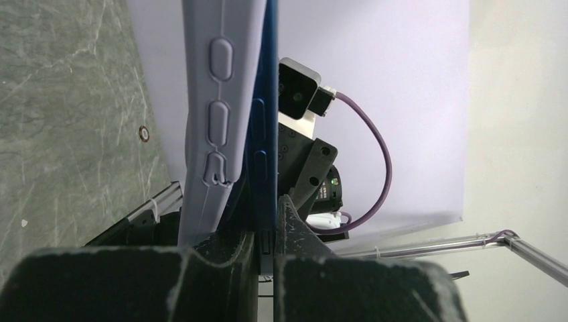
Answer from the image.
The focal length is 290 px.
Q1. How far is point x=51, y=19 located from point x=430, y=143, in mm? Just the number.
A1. 914

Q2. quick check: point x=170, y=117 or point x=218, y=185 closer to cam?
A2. point x=218, y=185

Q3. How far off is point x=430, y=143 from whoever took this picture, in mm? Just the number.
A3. 851

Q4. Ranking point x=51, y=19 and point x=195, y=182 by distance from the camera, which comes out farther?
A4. point x=51, y=19

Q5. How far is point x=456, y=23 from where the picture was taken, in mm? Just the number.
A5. 756

